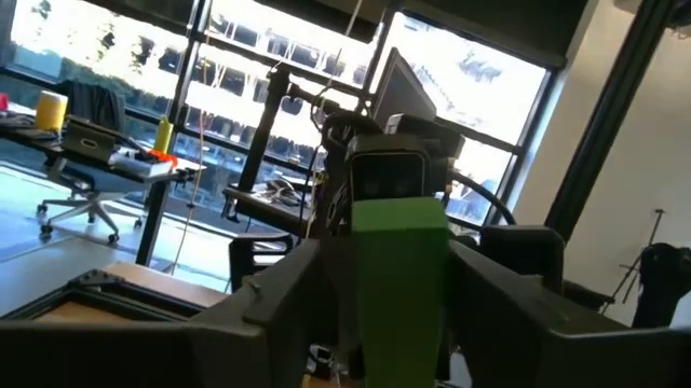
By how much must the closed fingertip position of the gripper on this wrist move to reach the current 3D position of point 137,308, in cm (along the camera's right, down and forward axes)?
(-37.4, 17.4, 48.6)

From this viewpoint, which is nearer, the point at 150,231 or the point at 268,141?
the point at 268,141

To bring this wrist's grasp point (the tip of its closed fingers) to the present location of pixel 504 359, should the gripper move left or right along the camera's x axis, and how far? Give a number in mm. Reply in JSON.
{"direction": "right", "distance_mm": 21}

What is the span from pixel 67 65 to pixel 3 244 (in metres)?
1.867

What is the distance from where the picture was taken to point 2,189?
9.429 feet

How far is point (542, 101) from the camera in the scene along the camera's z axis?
3250 millimetres

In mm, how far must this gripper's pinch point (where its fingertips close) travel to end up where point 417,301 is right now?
18

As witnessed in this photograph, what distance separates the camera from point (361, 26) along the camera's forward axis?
123.75 inches

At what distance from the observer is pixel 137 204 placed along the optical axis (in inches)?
126.43

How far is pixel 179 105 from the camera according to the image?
10.589 ft

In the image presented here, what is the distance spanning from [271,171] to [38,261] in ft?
5.736

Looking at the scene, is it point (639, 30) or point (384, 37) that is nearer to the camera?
point (639, 30)

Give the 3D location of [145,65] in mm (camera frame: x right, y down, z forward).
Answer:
(-1883, -1223, 3197)

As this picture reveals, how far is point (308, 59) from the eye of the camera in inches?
127.57

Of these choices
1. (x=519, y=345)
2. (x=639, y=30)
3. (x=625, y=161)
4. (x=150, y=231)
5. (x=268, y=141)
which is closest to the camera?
(x=519, y=345)

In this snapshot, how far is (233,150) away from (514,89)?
9.020 feet

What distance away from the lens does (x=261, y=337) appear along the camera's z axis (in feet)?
0.186

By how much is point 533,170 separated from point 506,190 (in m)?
0.389

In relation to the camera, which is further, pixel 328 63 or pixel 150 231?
pixel 328 63

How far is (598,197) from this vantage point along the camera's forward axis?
112.23 inches

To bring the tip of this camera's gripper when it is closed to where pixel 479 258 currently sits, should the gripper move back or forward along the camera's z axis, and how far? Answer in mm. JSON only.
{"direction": "back", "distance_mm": 20}

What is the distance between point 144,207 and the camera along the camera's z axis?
321.0 centimetres

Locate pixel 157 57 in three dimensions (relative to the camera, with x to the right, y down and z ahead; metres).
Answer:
(-1.770, -1.290, 3.192)

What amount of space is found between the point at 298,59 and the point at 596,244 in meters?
3.066

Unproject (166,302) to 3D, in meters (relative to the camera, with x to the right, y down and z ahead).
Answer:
(-0.335, 0.194, 0.638)

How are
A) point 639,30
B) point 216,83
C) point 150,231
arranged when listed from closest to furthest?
1. point 639,30
2. point 150,231
3. point 216,83

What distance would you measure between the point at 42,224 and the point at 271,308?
129.97 inches
